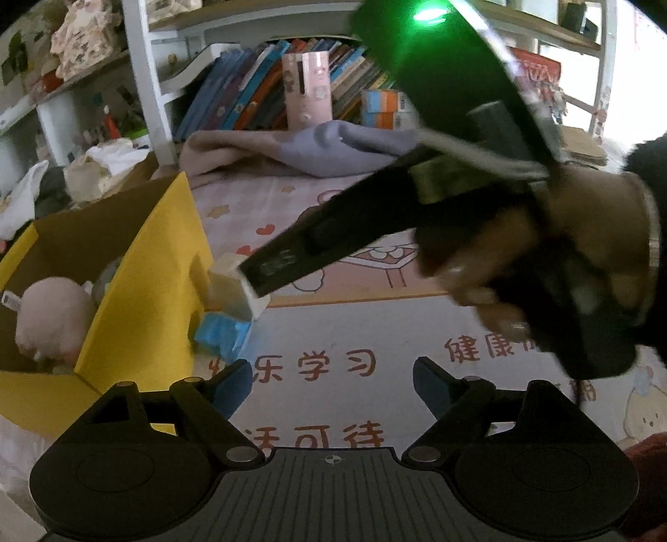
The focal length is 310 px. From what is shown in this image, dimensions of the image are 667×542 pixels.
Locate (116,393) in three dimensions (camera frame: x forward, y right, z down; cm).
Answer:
(7.6, -6.9, 3.3)

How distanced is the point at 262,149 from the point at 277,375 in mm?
367

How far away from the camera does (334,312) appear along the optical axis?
0.918 ft

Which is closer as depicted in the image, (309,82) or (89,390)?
(89,390)

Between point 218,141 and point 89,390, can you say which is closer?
point 89,390

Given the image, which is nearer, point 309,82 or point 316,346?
point 316,346

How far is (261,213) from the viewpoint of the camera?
16.12 inches

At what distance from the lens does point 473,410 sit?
76 mm

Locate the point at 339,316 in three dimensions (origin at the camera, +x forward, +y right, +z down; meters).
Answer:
(0.276, 0.004, 0.025)

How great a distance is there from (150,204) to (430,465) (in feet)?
1.033

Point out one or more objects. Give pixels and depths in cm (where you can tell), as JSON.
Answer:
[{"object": "pink fluffy toy", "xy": [54, 319]}, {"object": "blue packet", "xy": [221, 335], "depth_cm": 23.9}, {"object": "yellow box", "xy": [141, 271], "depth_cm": 17.7}, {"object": "white block", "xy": [233, 287], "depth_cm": 24.8}]

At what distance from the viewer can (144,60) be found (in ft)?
1.238

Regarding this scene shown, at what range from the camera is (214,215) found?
1.362 feet

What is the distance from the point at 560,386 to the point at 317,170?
0.431 metres

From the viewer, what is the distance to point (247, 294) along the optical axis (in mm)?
250

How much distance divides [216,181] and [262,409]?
0.422m

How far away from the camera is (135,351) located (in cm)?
15.7

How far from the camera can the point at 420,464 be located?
56mm
